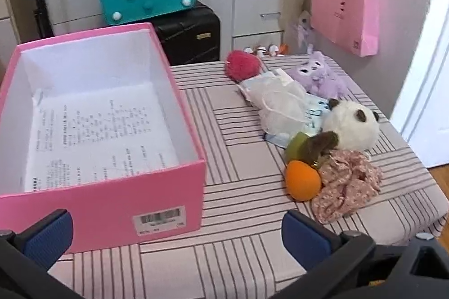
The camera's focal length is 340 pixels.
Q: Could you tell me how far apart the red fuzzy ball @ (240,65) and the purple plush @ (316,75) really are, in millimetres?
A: Best guess: 124 millimetres.
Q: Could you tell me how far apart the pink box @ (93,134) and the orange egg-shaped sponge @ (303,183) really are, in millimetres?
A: Best guess: 281 millimetres.
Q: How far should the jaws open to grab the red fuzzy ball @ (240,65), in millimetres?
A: 58 millimetres
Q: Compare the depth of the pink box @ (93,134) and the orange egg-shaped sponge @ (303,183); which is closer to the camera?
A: the orange egg-shaped sponge
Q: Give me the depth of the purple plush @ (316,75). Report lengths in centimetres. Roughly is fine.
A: I'd estimate 50 centimetres.
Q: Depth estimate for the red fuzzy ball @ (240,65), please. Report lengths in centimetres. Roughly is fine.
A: It's about 53 centimetres away.
